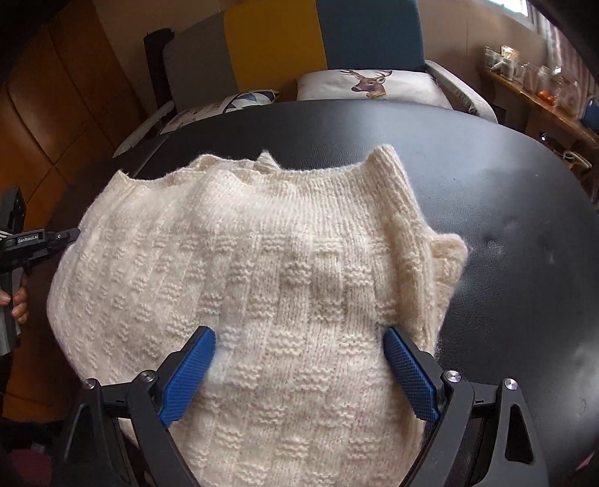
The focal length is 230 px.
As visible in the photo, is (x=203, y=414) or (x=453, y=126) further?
(x=453, y=126)

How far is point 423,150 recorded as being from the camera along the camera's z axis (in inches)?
8.42

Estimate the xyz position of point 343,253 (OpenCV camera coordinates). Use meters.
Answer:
(0.026, -0.004, 0.129)

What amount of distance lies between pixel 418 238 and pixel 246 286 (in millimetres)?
102

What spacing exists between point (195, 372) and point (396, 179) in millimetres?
162

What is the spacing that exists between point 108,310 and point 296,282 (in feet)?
0.504

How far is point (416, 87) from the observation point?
0.471 m

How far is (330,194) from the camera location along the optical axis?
15.9cm

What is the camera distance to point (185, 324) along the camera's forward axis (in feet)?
0.405

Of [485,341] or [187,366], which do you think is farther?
[485,341]

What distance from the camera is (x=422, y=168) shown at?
198 mm

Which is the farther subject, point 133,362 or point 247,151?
point 247,151

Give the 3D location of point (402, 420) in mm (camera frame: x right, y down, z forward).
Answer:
(51, 78, 83)

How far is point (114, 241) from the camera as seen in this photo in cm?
16.6

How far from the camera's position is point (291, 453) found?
0.271 ft

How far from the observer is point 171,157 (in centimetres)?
33.8

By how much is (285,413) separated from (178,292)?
9.9 centimetres
